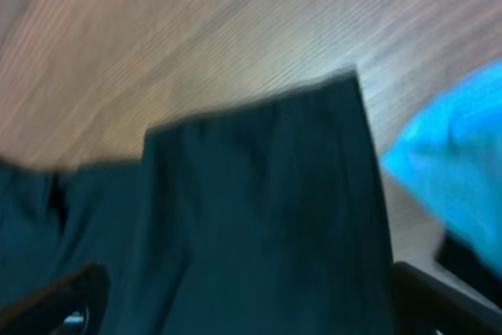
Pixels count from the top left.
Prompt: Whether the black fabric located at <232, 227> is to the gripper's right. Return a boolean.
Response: False

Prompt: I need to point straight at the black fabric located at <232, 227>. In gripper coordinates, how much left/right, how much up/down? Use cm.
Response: Left 1.1 cm; down 7.7 cm.

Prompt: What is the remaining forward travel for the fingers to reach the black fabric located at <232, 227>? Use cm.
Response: 13.2 cm.

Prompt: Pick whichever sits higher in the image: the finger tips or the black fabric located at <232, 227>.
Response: The black fabric located at <232, 227>.

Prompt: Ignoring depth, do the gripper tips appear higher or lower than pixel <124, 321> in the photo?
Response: Higher.

